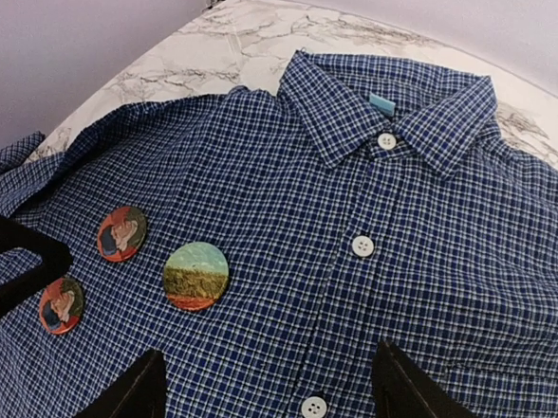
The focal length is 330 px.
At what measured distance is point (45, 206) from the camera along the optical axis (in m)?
0.243

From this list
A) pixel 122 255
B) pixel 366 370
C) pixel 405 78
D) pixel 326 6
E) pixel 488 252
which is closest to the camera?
pixel 366 370

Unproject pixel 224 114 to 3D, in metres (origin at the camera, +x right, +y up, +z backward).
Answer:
(-0.041, 0.072, -0.238)

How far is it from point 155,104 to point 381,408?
261 mm

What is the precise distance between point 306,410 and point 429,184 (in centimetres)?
15.4

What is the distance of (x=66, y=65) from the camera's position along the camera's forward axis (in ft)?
1.156

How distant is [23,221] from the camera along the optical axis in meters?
0.242

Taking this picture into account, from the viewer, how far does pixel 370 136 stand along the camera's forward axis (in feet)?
0.689

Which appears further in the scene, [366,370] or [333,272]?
[333,272]

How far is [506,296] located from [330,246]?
0.106 metres

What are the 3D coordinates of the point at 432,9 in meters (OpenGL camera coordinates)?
(0.168, 0.213, -0.281)

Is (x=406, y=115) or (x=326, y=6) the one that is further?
(x=326, y=6)

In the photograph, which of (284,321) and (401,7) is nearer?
(284,321)

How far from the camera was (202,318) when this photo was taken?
0.179 meters

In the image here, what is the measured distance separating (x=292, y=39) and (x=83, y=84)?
0.300m

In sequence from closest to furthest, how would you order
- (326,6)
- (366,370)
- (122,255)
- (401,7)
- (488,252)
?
(366,370) < (488,252) < (122,255) < (401,7) < (326,6)

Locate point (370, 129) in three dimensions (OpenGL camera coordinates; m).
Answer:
(0.062, 0.053, -0.211)

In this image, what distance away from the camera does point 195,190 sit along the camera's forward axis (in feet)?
0.726

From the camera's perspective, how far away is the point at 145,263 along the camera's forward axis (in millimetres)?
204

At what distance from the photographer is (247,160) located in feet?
0.741

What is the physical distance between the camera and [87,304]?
0.195 m

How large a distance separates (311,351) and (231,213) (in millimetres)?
102

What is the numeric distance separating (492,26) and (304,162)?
25.4 centimetres
